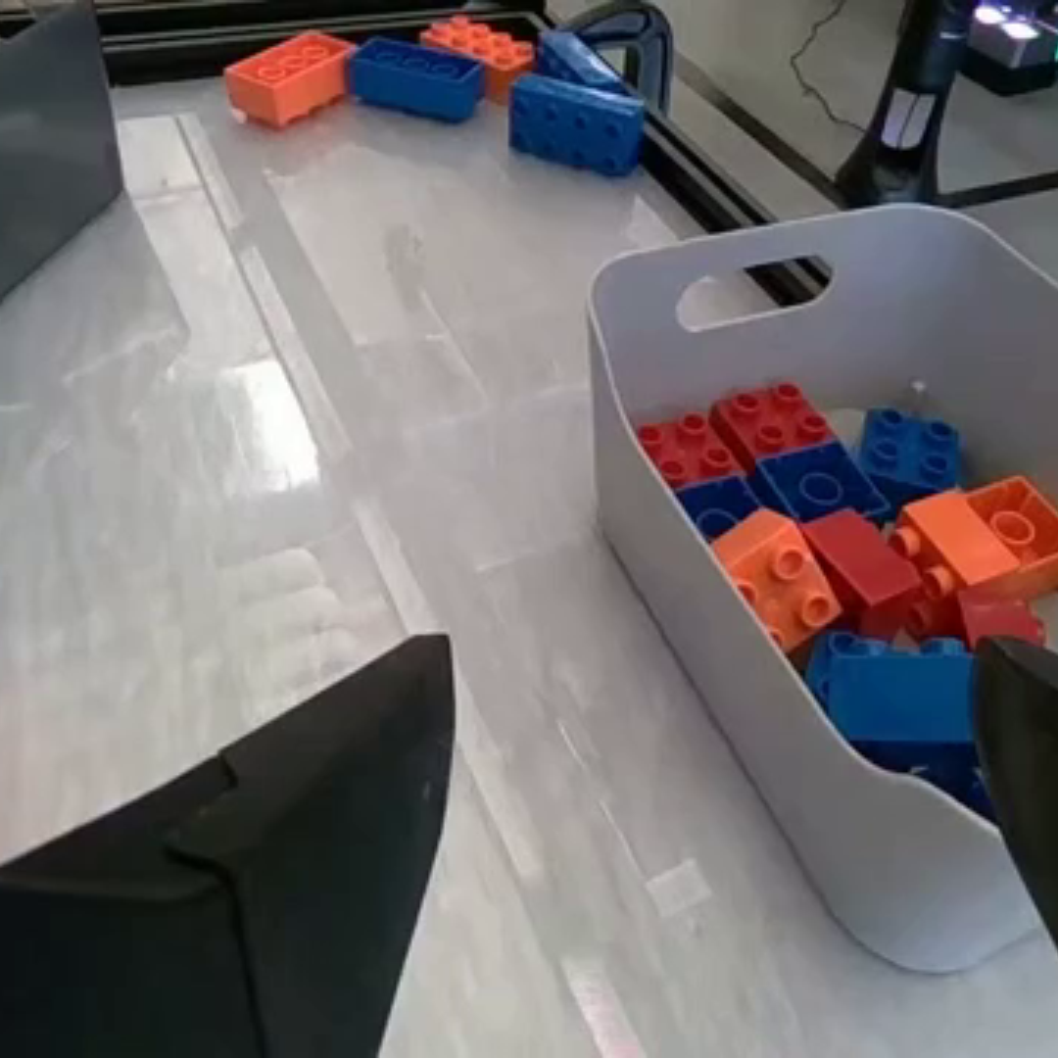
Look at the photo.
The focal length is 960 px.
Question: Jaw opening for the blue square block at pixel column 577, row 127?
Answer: Best guess: 3.4 cm.

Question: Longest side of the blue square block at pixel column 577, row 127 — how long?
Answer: About 6.3 cm.

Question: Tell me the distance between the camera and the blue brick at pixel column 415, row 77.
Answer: The camera is 48.0 cm from the blue brick at pixel column 415, row 77.

